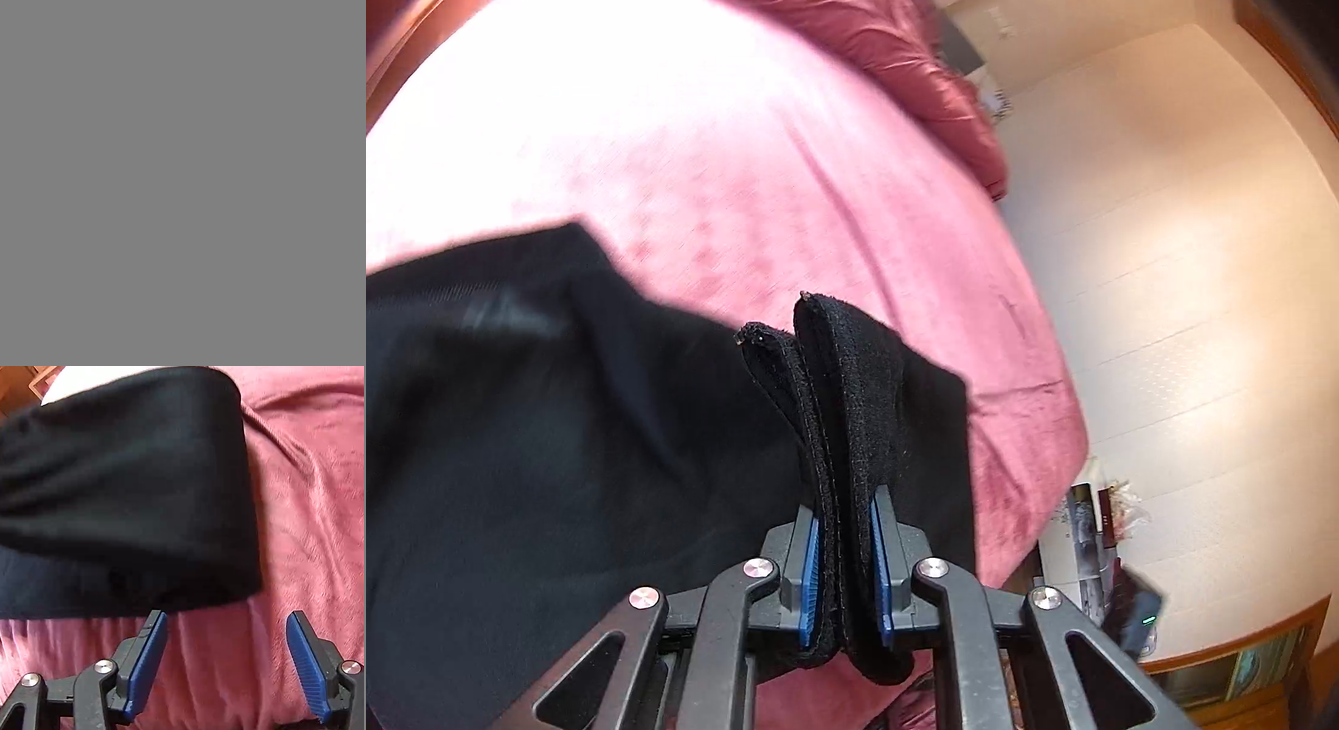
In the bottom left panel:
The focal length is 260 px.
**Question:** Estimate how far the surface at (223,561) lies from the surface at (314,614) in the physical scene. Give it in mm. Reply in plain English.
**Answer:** The actual distance between the surface at (314,614) and the surface at (223,561) is close to 62 millimetres.

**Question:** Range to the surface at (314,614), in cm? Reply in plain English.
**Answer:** In camera coordinates, the surface at (314,614) has a depth of 13.4 centimetres.

